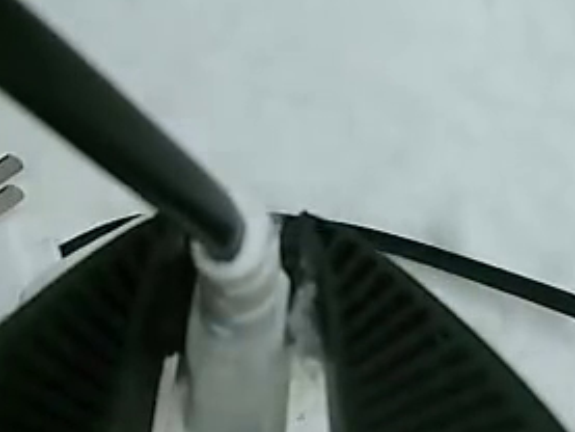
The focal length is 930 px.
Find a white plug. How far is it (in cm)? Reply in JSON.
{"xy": [229, 385], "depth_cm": 12.0}
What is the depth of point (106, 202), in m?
0.249
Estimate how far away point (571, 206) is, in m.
0.213
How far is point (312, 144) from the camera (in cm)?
23.9
